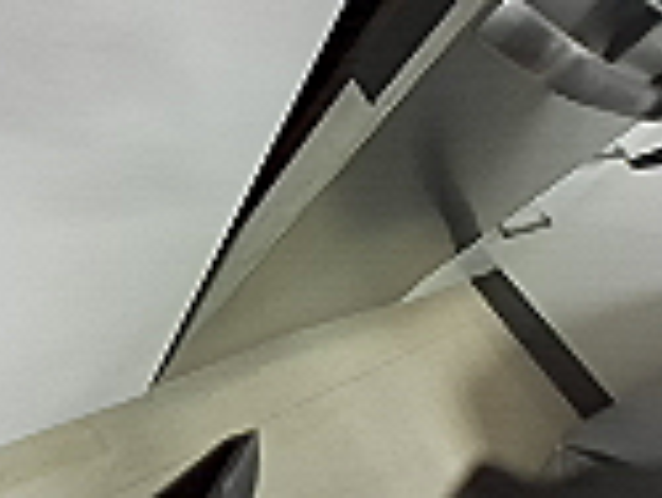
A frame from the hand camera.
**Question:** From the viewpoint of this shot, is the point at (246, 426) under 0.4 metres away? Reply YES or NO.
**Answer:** NO

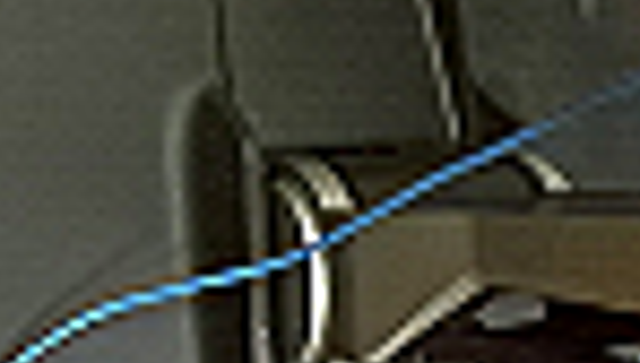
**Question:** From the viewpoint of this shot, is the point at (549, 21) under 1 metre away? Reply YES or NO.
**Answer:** YES

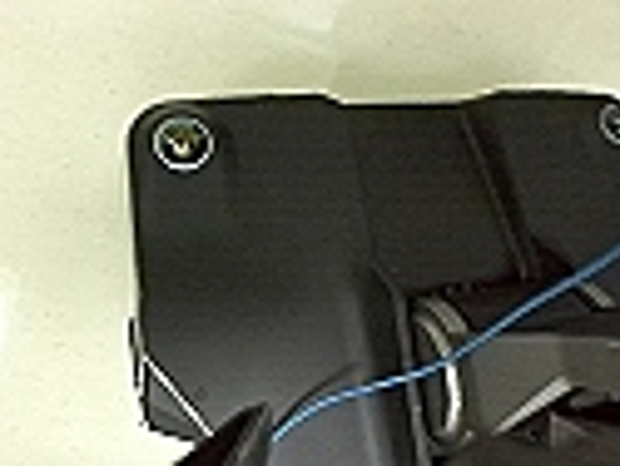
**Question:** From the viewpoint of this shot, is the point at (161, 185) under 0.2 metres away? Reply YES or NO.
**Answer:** NO

